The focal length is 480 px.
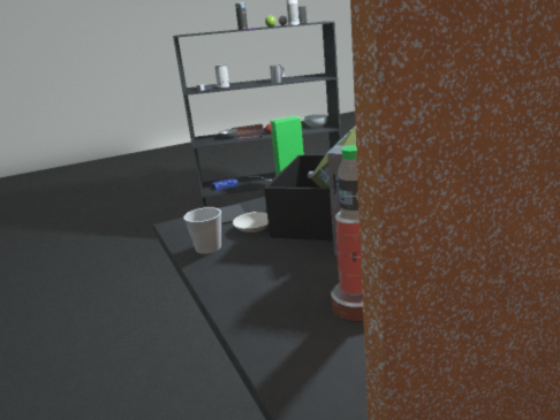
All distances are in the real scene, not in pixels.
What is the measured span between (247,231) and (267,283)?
0.765 feet

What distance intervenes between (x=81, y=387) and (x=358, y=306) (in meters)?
1.49

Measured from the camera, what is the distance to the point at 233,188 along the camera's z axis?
2.90 metres

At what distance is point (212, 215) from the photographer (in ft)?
3.53

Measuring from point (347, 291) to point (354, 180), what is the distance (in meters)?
0.19

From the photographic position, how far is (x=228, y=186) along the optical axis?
2916mm

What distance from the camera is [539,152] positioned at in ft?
0.93

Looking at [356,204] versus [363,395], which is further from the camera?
[356,204]

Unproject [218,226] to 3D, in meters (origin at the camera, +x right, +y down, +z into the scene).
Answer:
(-0.132, 0.035, 1.034)

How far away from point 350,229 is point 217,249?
418mm

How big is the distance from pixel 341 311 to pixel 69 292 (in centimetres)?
214.9

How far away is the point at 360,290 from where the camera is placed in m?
0.76

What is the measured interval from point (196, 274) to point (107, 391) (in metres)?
1.10

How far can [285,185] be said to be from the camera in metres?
1.16

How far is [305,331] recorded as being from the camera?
749 millimetres

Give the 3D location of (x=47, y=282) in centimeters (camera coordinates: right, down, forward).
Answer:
(-126.1, 39.5, 266.6)

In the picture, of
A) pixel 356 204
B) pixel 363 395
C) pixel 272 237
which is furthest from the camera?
pixel 272 237

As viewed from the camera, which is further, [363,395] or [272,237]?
[272,237]

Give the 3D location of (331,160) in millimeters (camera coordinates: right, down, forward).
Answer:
(97, -93, 898)

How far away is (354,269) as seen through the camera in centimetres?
74.3

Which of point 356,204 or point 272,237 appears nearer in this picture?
point 356,204

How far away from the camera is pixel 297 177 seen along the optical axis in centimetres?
124.8

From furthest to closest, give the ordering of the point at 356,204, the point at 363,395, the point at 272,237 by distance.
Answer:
the point at 272,237, the point at 356,204, the point at 363,395
